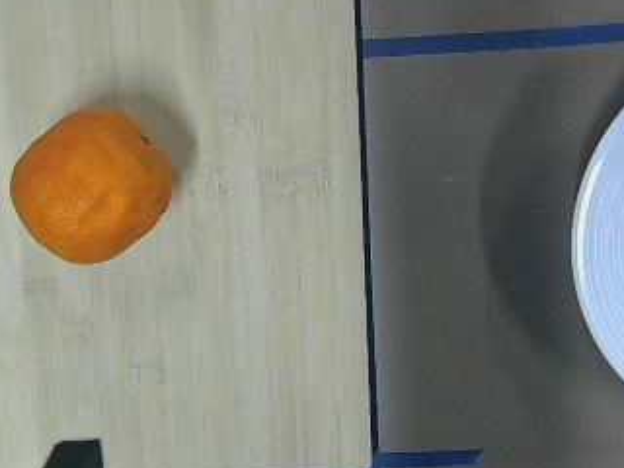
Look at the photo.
[request] What's the distance to the orange from the camera position? Report lengths in millimeters. Roughly is fine.
[reply] 417 millimeters
[request] For my lab report, what is the width of the orange? Report lengths in millimeters. Roughly is fine.
[reply] 71 millimeters
